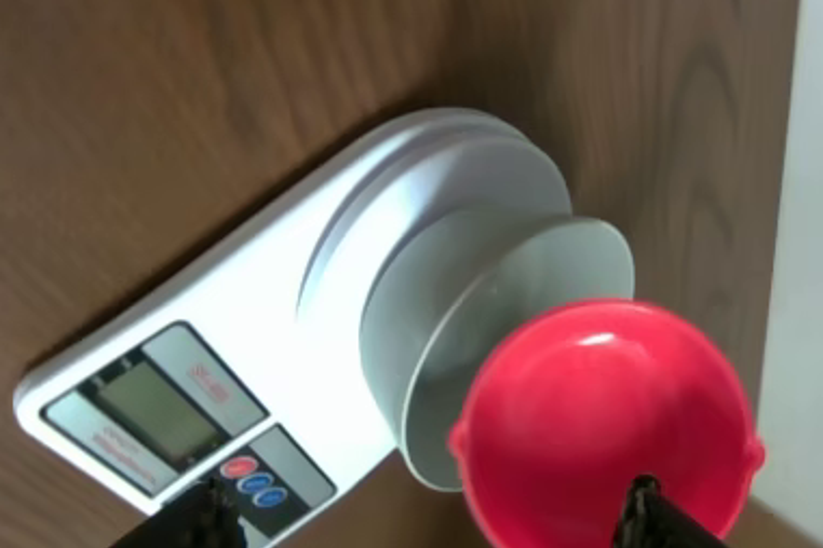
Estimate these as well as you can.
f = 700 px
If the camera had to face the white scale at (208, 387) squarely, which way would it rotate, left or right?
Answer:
left
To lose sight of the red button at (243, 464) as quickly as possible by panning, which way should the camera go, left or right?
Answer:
right
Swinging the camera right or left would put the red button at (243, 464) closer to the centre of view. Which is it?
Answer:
left
